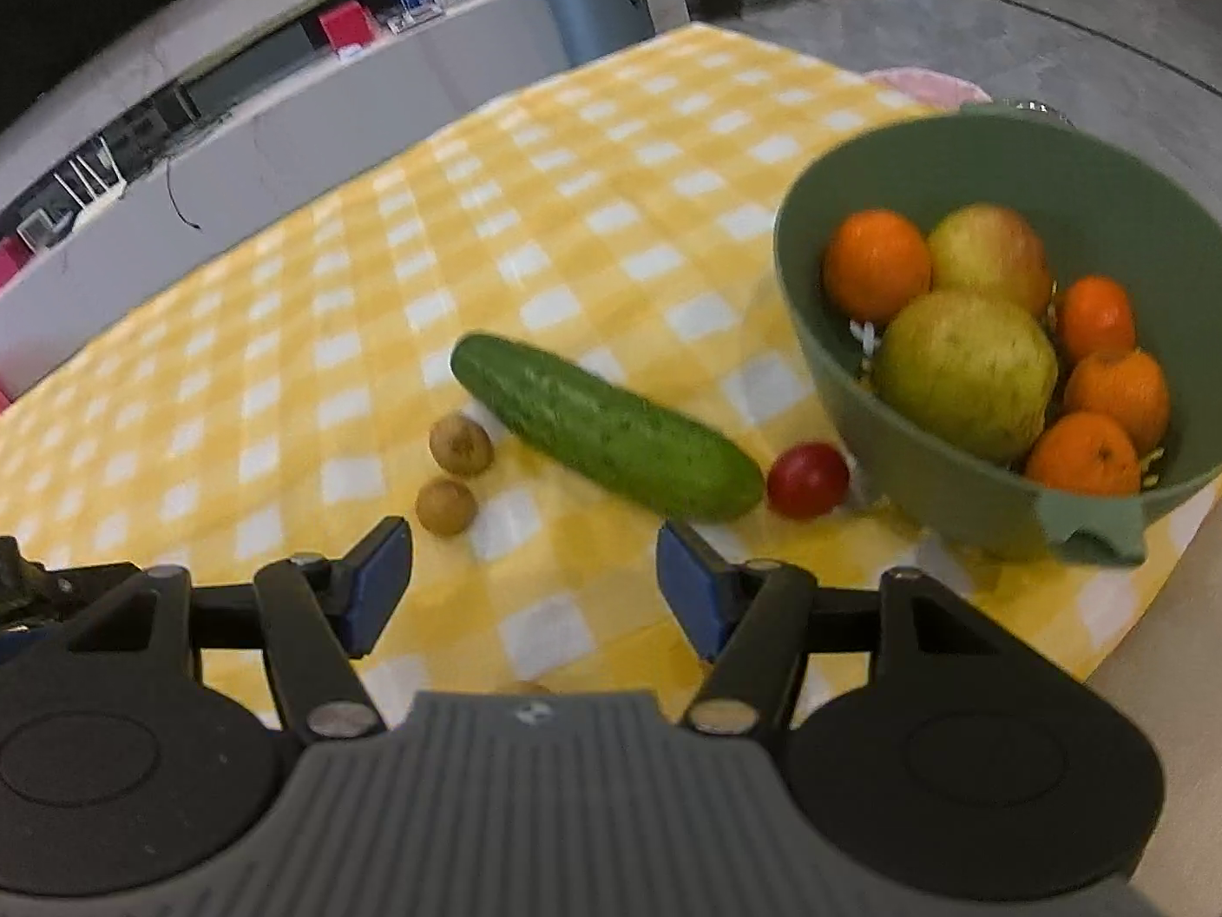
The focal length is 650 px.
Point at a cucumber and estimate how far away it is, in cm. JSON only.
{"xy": [638, 449], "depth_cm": 22.3}
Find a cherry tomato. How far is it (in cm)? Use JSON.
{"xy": [806, 480], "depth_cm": 20.5}
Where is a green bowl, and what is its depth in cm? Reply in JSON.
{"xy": [1023, 167], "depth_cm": 21.3}
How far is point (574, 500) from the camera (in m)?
0.257
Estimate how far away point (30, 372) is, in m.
1.582
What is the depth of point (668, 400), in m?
0.276
